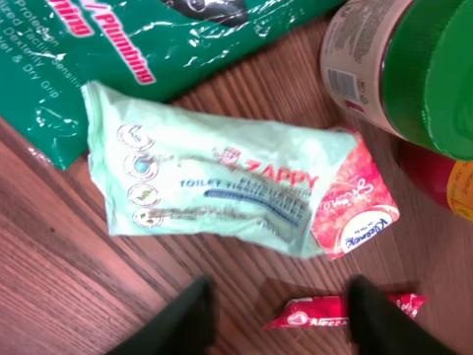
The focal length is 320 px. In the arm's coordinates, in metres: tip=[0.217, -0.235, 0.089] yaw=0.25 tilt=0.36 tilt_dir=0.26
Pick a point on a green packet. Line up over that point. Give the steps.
Green packet: at (198, 173)
Where the gripper would land: (232, 191)
Offset right in the picture ≈ -0.014 m
Offset up in the picture ≈ 0.012 m
Picture right, in the arm's axes = (cos(yaw), sin(yaw)) = (cos(0.25), sin(0.25)) = (0.969, 0.247)
Picture up, in the arm's axes = (-sin(yaw), cos(yaw)) = (-0.247, 0.969)
Move = offset right · picture right + offset up · picture up = -0.014 · (0.969, 0.247) + 0.012 · (-0.247, 0.969) = (-0.017, 0.008) m
Goal = tip + move = (0.217, -0.235) + (-0.017, 0.008) = (0.200, -0.227) m
Distance to move = √((-0.017)² + 0.008²) = 0.019 m
Lined up before the move (within 0.02 m)? 0.019 < 0.02, so yes
